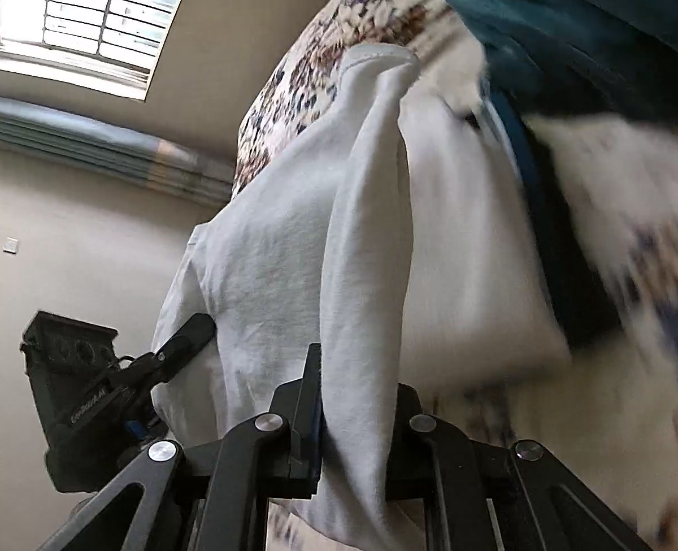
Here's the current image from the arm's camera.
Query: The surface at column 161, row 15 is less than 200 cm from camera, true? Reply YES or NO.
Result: YES
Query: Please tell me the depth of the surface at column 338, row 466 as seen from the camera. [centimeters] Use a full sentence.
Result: The surface at column 338, row 466 sits 8.0 cm from the camera.
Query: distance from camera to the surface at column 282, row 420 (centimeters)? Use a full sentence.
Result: The surface at column 282, row 420 sits 8.2 cm from the camera.
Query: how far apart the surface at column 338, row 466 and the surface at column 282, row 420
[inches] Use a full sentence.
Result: The distance separating the surface at column 338, row 466 and the surface at column 282, row 420 is roughly 0.7 in.
